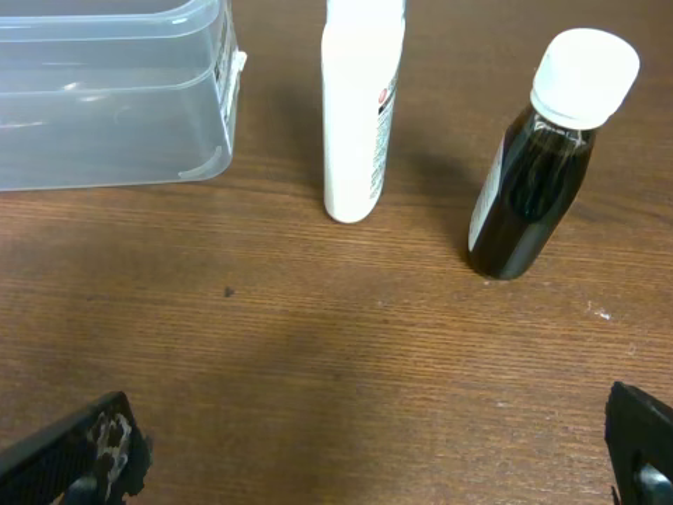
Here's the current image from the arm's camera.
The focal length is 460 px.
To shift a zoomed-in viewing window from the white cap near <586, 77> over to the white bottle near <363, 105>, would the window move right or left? left
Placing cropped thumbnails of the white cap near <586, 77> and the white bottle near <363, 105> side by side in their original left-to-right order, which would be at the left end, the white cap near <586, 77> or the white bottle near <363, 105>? the white bottle
